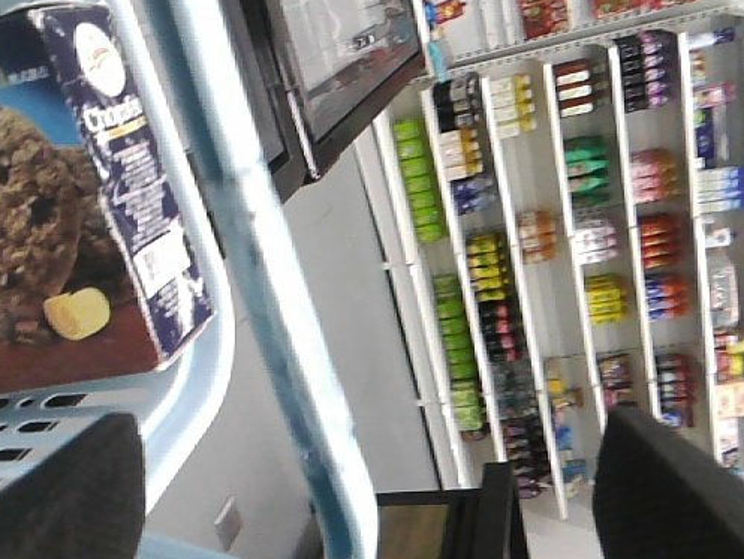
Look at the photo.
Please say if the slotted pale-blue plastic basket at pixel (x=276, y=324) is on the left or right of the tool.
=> left
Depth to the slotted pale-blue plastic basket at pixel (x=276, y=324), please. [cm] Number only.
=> 14.5
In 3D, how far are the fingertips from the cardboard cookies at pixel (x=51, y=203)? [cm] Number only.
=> 16.9
